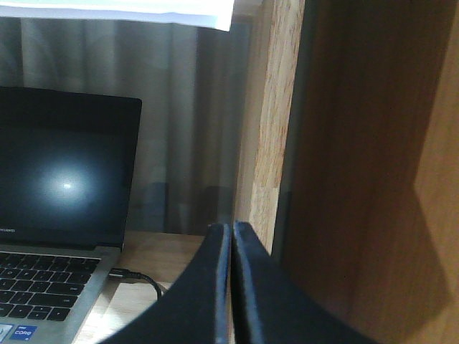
The distance separating the keyboard from the fingertips is 35.7 cm.
